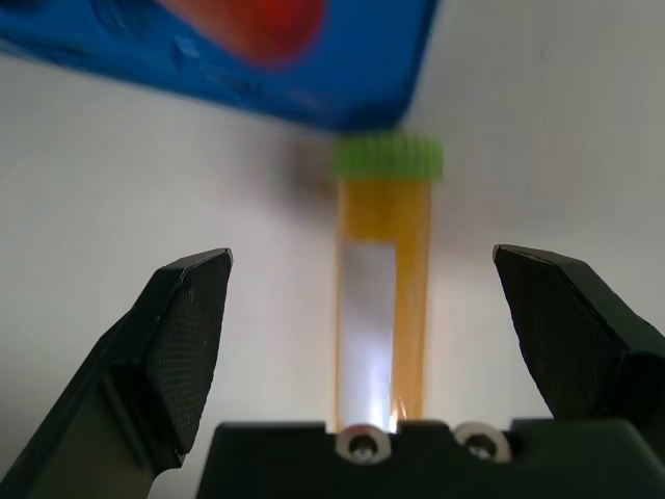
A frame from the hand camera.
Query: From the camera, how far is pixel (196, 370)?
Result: 3.1 in.
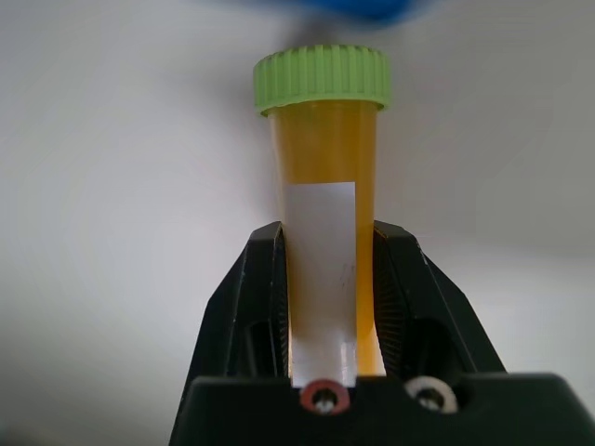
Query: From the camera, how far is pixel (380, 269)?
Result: 3.4 in.
